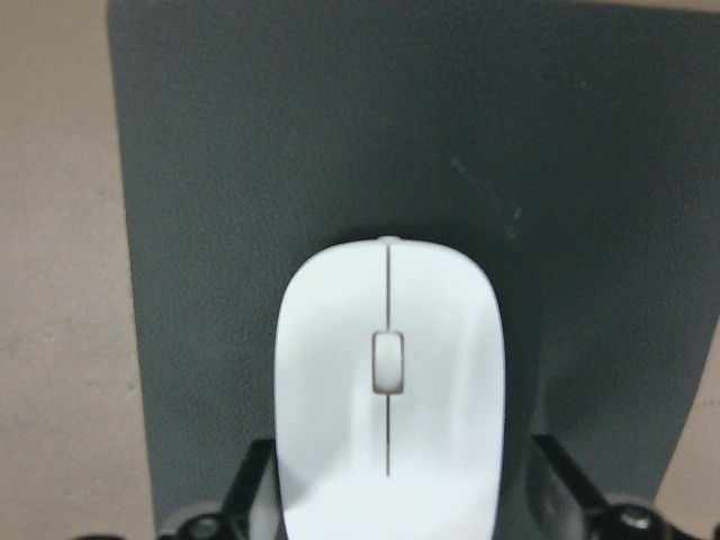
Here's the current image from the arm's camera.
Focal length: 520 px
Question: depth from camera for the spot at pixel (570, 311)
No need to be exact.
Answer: The depth is 15 centimeters.

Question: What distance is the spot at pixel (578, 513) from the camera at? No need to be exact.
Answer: About 12 centimeters.

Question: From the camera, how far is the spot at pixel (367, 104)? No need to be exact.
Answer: The camera is 13 centimeters from the spot at pixel (367, 104).

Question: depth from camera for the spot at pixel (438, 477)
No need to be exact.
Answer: Looks like 13 centimeters.

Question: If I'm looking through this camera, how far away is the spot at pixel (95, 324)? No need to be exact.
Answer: I'd estimate 15 centimeters.

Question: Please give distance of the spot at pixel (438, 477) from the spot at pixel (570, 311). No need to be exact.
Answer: Around 6 centimeters, point to point.

